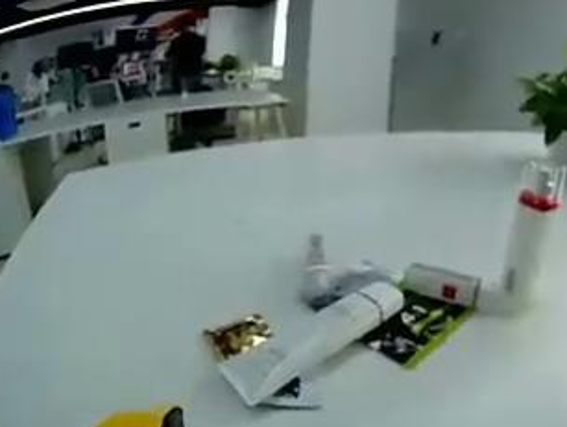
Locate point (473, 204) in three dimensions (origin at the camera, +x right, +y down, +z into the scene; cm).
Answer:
(35.5, -2.1, 67.3)

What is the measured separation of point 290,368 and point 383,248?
26.9 centimetres

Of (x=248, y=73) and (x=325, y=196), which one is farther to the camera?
(x=248, y=73)

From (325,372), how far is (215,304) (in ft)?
0.528

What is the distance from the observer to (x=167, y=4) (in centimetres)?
521.5

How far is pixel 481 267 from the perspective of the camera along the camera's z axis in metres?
0.459

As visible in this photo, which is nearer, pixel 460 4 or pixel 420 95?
pixel 460 4

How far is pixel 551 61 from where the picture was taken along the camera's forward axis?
2.004m

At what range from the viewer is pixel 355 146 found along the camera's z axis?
3.670 ft

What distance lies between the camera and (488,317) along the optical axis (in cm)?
36.4

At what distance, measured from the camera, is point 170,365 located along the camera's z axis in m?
0.342

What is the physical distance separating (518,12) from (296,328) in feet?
9.472

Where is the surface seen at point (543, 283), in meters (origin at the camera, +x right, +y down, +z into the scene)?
(0.324, 0.087, 0.407)

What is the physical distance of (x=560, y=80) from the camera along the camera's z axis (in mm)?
818

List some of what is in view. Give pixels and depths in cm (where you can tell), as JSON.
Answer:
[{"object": "flat green-and-black sachet", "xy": [414, 331], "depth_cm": 35.4}, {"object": "long white tube", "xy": [313, 344], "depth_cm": 32.6}, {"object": "crinkled gold foil packet", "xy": [239, 337], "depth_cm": 37.2}, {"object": "small clear bottle", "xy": [314, 265]}]

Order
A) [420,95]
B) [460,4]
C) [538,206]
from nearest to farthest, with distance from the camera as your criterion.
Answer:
[538,206], [460,4], [420,95]

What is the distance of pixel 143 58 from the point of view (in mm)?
4558

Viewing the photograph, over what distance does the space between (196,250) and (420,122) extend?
3.264 meters
